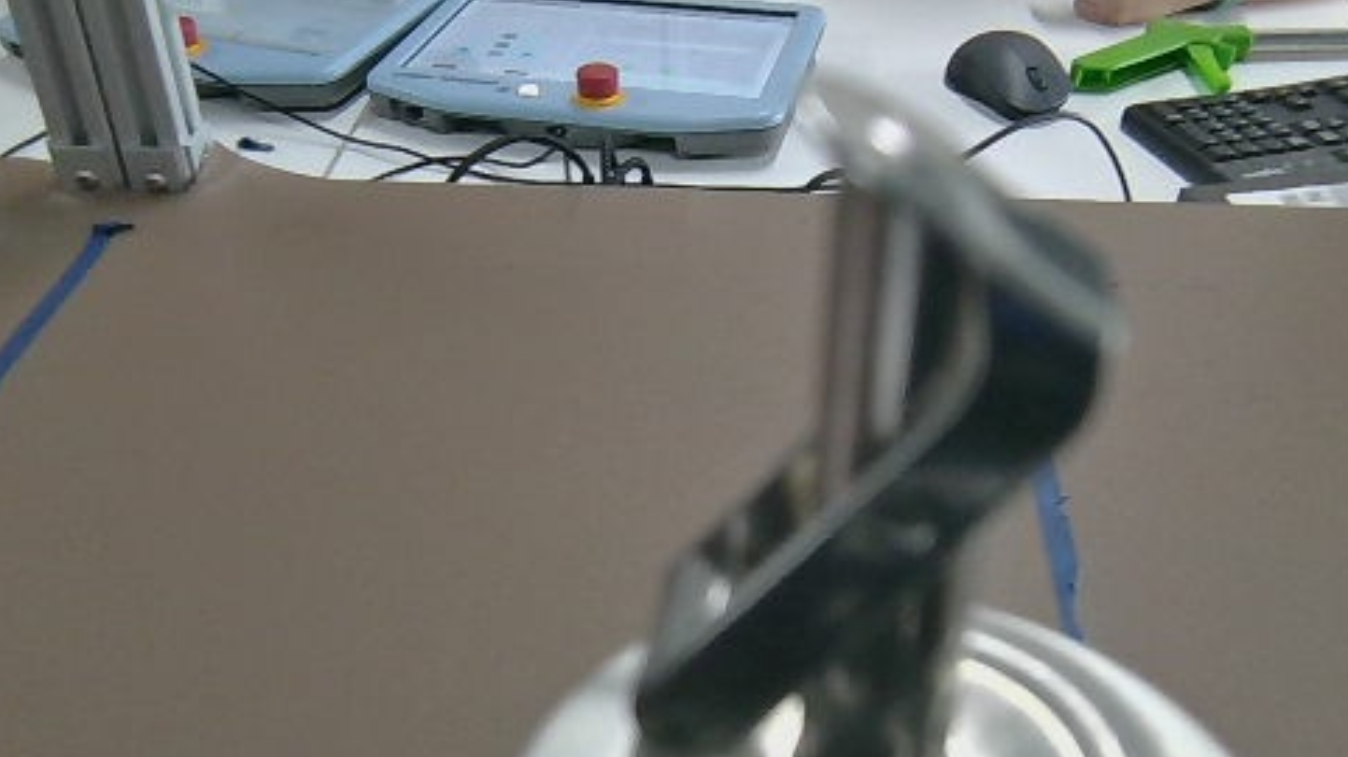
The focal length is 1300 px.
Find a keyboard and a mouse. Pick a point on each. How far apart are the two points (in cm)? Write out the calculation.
Keyboard: pixel (1324, 127), depth ≈ 88.0 cm
Mouse: pixel (1001, 71), depth ≈ 94.1 cm
Difference in the image plane ≈ 21.3 cm
Depth difference = 94.1 - 88.0 = 6.1 cm
Distance = √(difference in the image plane² + depth difference²) = √(21.3² + 6.1²) = 22.2 cm
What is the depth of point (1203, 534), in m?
0.44
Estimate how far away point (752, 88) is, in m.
0.90
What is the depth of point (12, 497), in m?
0.45
